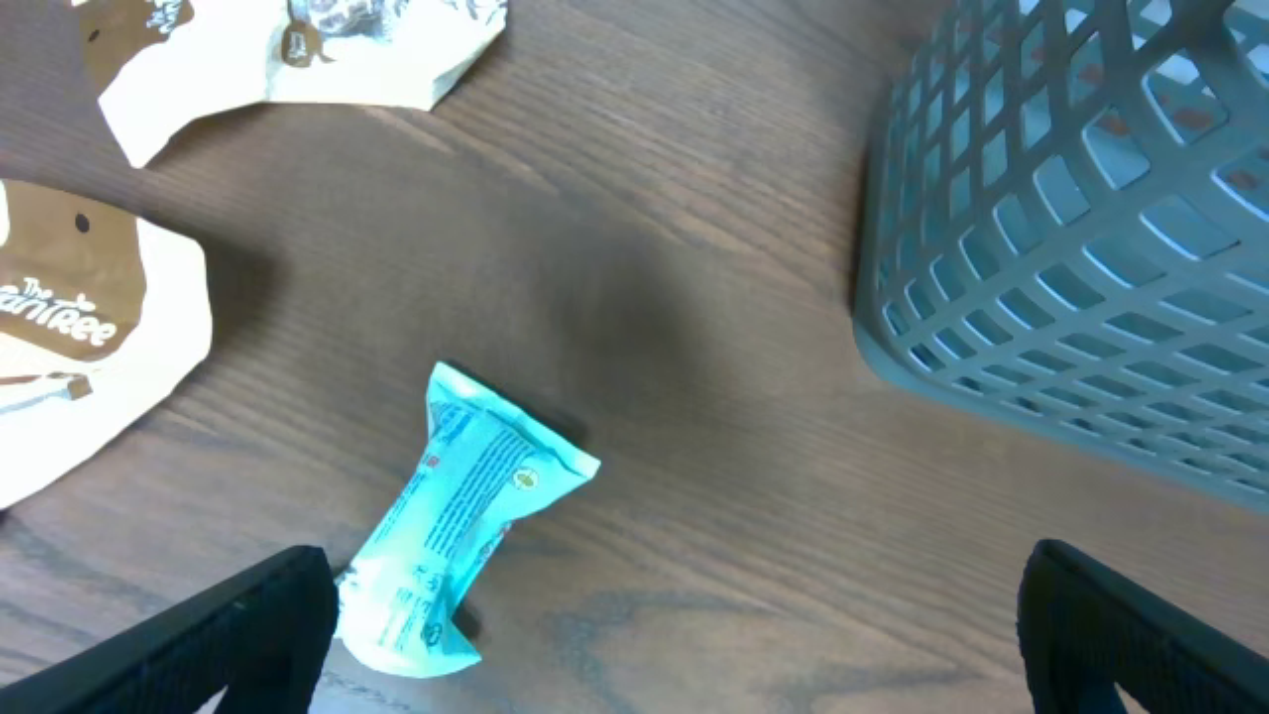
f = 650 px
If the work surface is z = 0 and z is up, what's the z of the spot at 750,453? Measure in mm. Measured up from the work surface, the spot at 750,453 is at 0 millimeters.
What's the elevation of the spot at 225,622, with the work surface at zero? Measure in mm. Relative to the work surface, the height of the spot at 225,622 is 212 millimeters.
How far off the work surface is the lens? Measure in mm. The lens's height over the work surface is 302 millimeters.
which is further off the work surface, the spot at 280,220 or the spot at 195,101 Of the spot at 280,220 and the spot at 195,101, the spot at 195,101 is higher.
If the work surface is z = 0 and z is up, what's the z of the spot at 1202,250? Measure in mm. The spot at 1202,250 is 179 millimeters above the work surface.
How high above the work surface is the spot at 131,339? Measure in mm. Relative to the work surface, the height of the spot at 131,339 is 25 millimeters.
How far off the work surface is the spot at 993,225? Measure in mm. The spot at 993,225 is 131 millimeters above the work surface.
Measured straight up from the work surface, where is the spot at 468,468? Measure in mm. Relative to the work surface, the height of the spot at 468,468 is 42 millimeters.
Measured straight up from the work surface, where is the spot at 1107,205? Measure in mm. Measured up from the work surface, the spot at 1107,205 is at 174 millimeters.
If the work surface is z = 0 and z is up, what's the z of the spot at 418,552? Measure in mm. Measured up from the work surface, the spot at 418,552 is at 46 millimeters.
